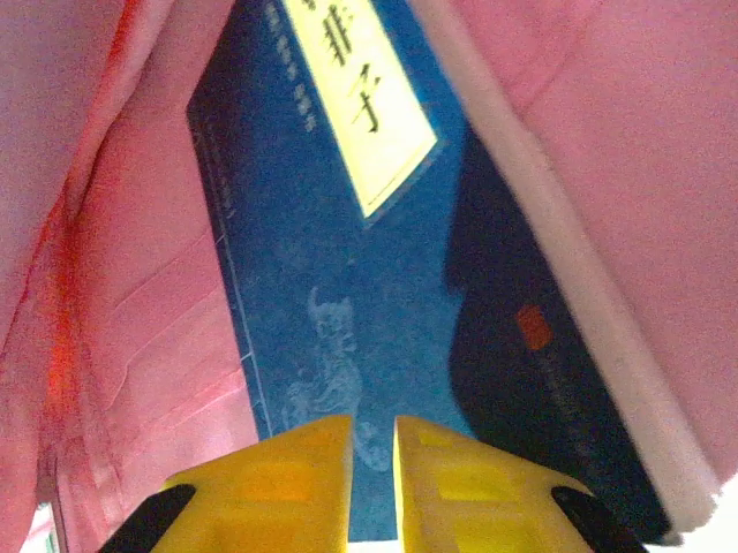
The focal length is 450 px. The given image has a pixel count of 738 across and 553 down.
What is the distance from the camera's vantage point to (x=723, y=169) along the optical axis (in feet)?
0.24

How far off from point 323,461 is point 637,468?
0.185 ft

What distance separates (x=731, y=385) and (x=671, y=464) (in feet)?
0.06

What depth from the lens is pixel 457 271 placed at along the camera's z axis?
0.342ft

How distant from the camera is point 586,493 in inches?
2.47

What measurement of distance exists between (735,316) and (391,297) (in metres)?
0.07

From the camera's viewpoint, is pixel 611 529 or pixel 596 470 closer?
pixel 611 529

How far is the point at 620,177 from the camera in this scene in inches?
3.24

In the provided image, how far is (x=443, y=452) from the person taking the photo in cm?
7.5

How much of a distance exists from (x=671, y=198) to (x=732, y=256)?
0.01 metres

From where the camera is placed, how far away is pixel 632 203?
0.266 ft

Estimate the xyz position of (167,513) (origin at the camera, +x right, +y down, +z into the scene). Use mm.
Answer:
(-26, 31, 58)

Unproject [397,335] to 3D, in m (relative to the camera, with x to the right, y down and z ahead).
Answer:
(0.008, 0.015, 0.116)

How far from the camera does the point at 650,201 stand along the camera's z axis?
0.08 meters

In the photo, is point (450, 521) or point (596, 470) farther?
point (596, 470)

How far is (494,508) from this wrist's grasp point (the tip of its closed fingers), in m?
0.04

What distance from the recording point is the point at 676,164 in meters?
0.08

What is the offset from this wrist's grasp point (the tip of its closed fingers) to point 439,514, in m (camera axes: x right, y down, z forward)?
(0.008, -0.003, -0.036)

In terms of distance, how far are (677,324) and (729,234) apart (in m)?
0.02

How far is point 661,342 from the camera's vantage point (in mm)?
79

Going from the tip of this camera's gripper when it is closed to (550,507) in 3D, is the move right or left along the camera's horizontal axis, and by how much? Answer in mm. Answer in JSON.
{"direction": "right", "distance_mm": 23}

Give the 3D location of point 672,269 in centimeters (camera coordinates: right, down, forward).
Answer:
(5.3, -0.1, 7.8)
